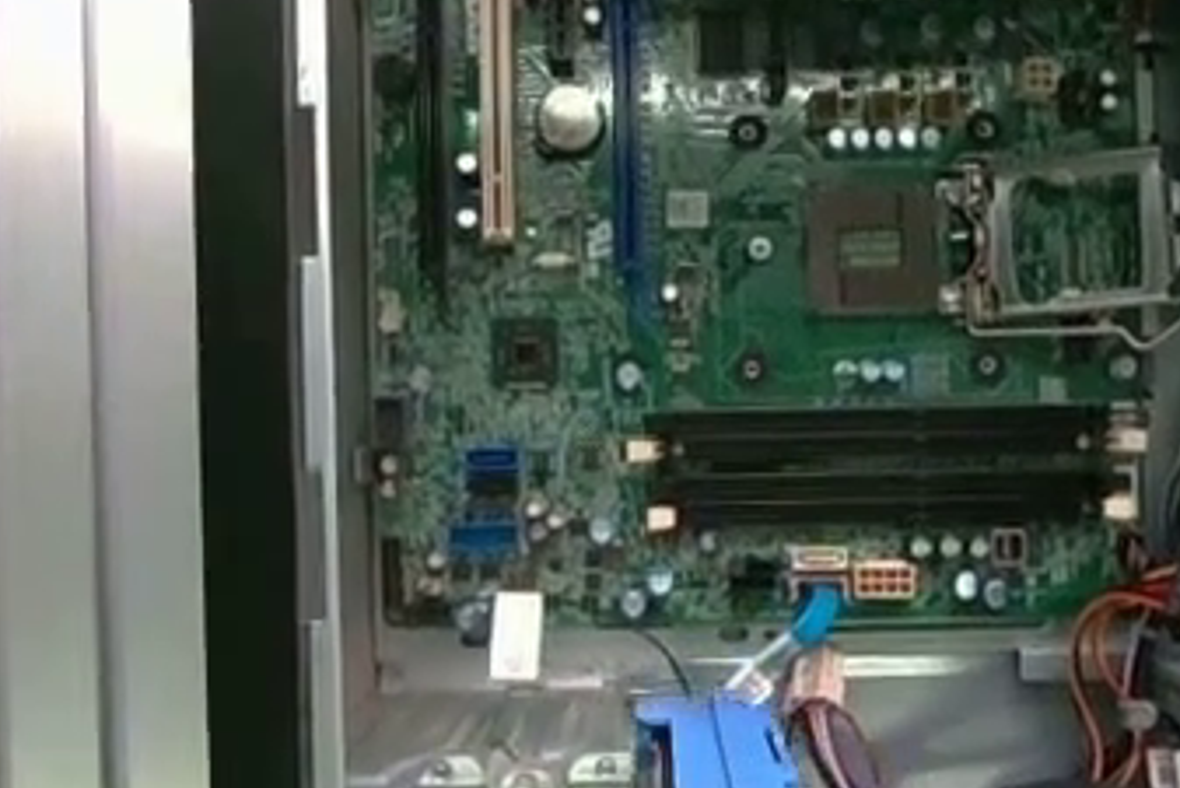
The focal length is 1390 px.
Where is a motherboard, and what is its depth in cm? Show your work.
Location: (779, 243)
Opposite edges: (376, 243), (1178, 243)
Size in the image = 1178 - 376 = 802 px
Actual size ≈ 24.6 cm
Distance from the camera = focal length × actual size / size in the image = 1390 × 24.6 / 802 = 42.6 cm
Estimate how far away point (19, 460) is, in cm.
46.0
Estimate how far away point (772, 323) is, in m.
0.44
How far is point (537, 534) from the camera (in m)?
0.43
